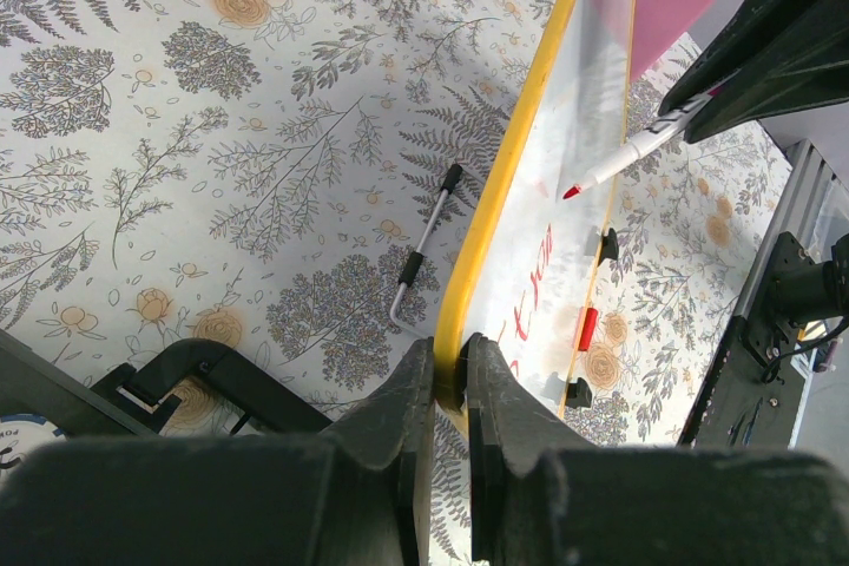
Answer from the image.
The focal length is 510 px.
The side offset from the fingertips to the marker at (669, 124) works out to 0.087 m right.
Depth-wise, along the approach, the marker at (669, 124) lies in front of the fingers by 0.107 m.
